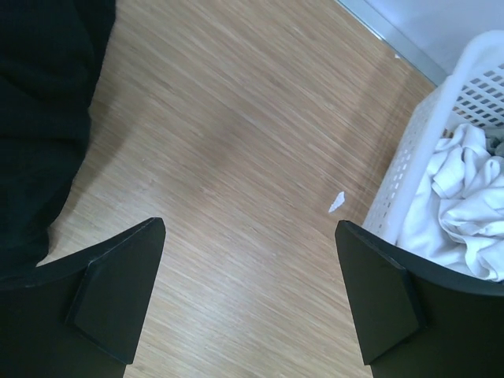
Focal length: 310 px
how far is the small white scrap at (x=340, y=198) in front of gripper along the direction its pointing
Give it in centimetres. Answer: about 13.9 centimetres
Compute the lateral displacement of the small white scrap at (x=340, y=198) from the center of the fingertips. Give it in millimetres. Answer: right 103 millimetres
